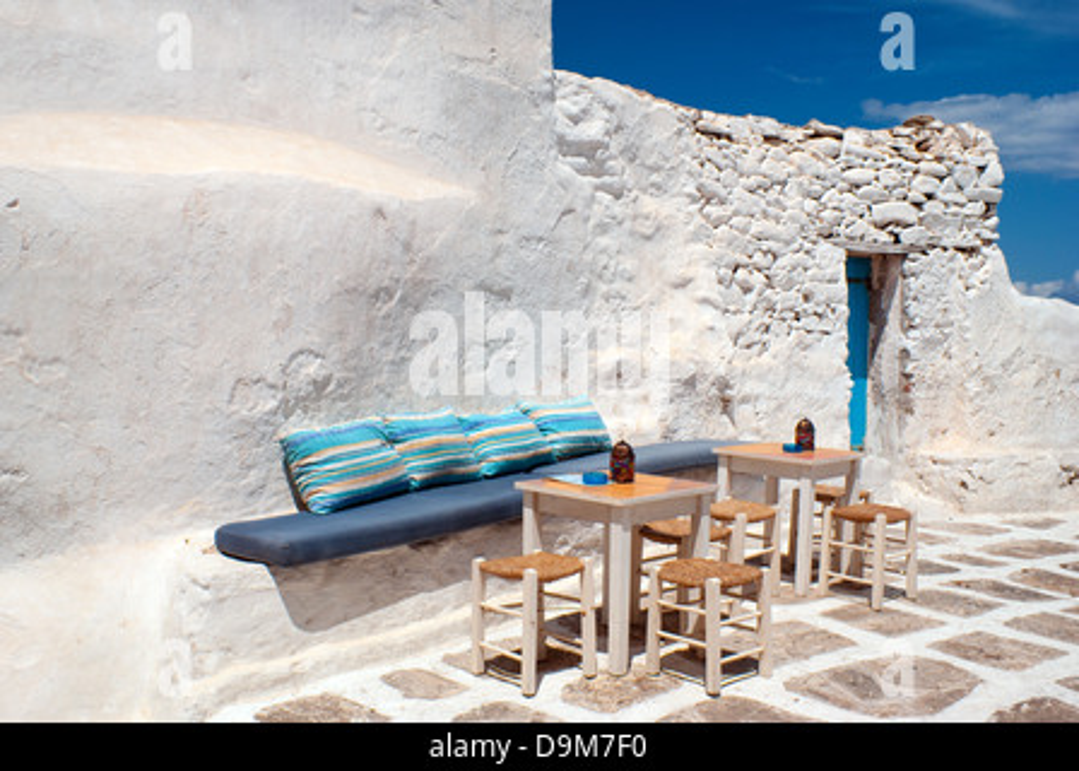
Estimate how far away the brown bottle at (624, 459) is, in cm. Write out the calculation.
Opposite edges: (622, 439), (622, 484)
Actual size ≈ 19.4 cm
Size in the image = 484 - 439 = 45 px
Focal length ≈ 970 px
Depth = focal length · actual size / size in the image = 970 · 19.4 / 45 = 418.2 cm
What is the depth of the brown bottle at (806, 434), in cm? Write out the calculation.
Opposite edges: (805, 417), (804, 451)
Actual size ≈ 19.0 cm
Size in the image = √((805 - 804)² + (451 - 417)²) = 34 px
Depth = focal length · actual size / size in the image = 970 · 19.0 / 34 = 542.1 cm
